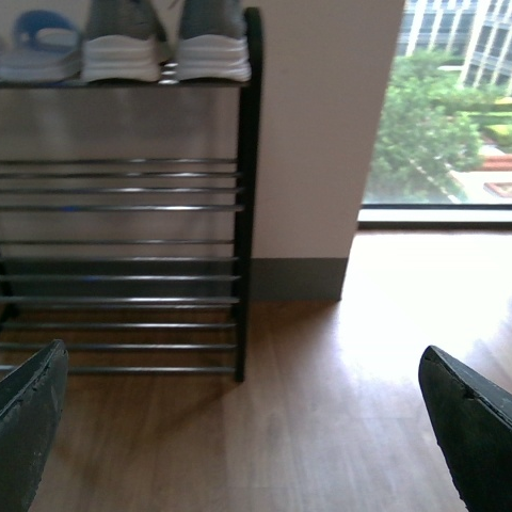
is the sneaker at (127, 45) on the gripper's right side
True or false?
false

What advance is still needed to bring the fingertips level with the sneaker at (127, 45)? Measure in cm. Number only.
41.5

Tell me whether the sneaker at (127, 45) is above or below the gripper axis in the wrist view, and how far. Measure in cm.
up 4.4

